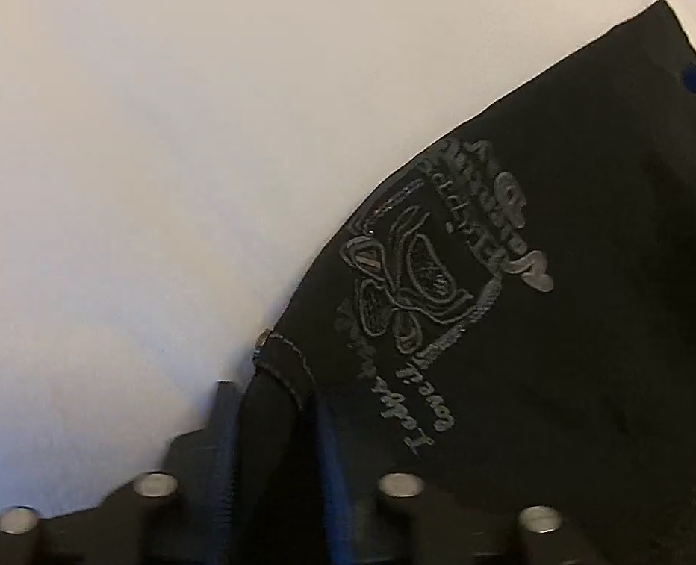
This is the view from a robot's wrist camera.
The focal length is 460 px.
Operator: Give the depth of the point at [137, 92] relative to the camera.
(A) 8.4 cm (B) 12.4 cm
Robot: B
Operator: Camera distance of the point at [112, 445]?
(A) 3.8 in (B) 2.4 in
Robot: A
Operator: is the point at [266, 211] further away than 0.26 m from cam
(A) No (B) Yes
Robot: A
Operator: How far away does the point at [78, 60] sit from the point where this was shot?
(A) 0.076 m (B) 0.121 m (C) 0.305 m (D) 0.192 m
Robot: B
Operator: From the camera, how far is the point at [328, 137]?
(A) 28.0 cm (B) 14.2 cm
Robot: B
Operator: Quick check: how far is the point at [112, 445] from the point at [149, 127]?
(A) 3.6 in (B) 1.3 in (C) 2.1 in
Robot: A
